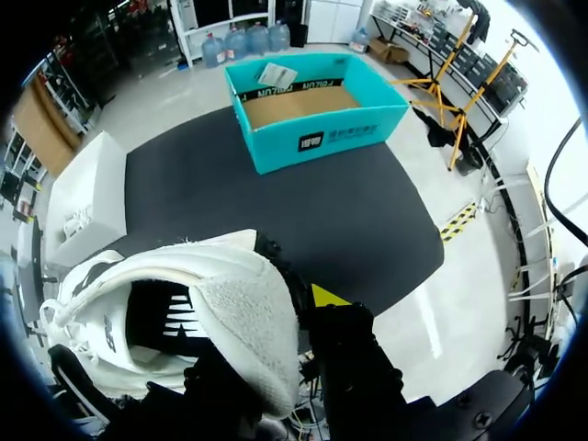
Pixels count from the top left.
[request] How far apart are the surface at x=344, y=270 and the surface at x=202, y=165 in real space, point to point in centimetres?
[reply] 42.8 centimetres.
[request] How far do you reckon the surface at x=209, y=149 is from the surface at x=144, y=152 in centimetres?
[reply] 24.8 centimetres.
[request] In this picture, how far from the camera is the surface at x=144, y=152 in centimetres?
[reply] 45.8 centimetres.
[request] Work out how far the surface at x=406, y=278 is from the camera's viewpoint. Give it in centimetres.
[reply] 39.9 centimetres.
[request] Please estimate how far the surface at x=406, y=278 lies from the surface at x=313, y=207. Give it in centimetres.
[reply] 28.8 centimetres.
